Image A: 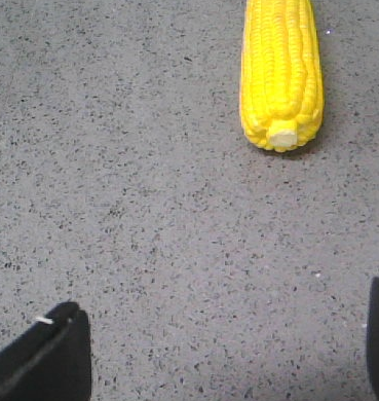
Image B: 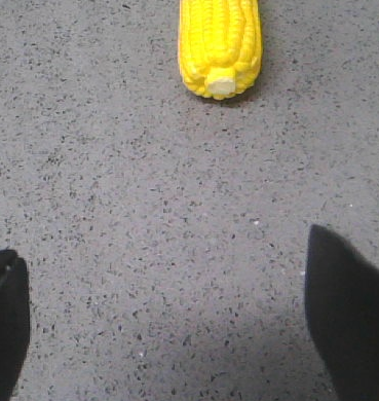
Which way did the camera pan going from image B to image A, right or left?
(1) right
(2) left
2
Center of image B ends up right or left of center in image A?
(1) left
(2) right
2
